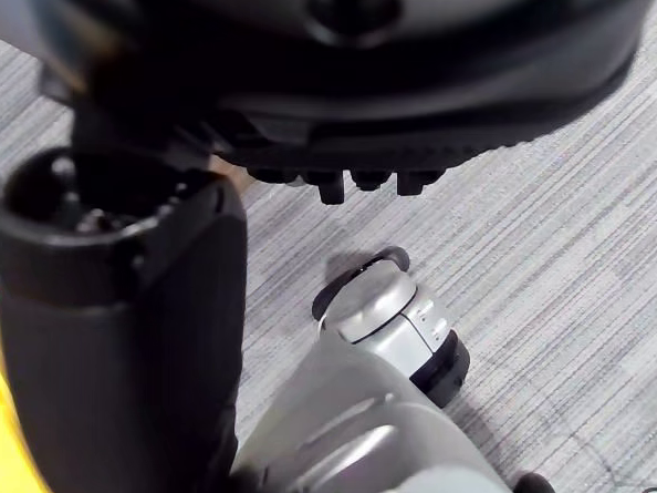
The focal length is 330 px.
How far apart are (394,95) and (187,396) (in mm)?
58

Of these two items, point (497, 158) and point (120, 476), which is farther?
point (497, 158)

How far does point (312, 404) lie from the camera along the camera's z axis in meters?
0.129

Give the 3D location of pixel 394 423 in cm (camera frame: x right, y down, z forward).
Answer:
(1.9, 5.2, 9.8)

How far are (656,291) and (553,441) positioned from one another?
307 mm

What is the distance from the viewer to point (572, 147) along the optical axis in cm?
59.6

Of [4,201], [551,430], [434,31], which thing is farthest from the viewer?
[551,430]

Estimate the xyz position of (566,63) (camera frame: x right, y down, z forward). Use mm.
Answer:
(59, -45, 83)

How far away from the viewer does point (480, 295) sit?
23.04 inches

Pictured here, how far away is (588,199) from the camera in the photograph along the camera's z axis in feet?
1.910

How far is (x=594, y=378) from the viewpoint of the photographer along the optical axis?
56.1cm

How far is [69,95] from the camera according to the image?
2.17 inches

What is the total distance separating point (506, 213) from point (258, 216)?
44.3 centimetres

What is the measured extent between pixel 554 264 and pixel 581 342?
0.455 ft

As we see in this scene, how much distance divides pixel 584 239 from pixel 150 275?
0.706 meters

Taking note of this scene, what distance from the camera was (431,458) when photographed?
82 mm

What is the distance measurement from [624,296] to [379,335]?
1.762 feet

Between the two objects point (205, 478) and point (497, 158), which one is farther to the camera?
point (497, 158)

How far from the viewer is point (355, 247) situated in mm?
601

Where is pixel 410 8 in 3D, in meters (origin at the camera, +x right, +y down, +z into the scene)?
(0.018, -0.052, 0.074)

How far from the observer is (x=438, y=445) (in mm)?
87

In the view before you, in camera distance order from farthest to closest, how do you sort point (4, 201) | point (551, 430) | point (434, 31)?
point (551, 430)
point (434, 31)
point (4, 201)
